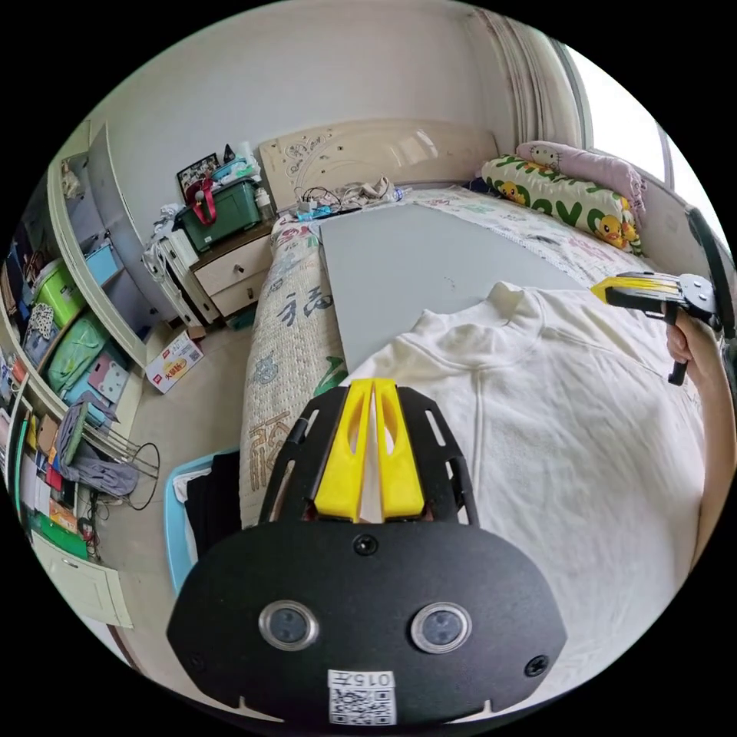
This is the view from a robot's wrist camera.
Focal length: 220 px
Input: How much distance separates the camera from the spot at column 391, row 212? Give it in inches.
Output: approx. 40.6 in
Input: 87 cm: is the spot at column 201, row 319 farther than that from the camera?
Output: yes
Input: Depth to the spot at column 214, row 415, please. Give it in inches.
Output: approx. 47.7 in
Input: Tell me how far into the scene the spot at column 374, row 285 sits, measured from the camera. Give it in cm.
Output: approx. 47.8 cm
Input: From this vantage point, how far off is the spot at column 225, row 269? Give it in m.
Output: approx. 1.358 m
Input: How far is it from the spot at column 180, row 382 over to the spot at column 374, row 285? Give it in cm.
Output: approx. 200.8 cm
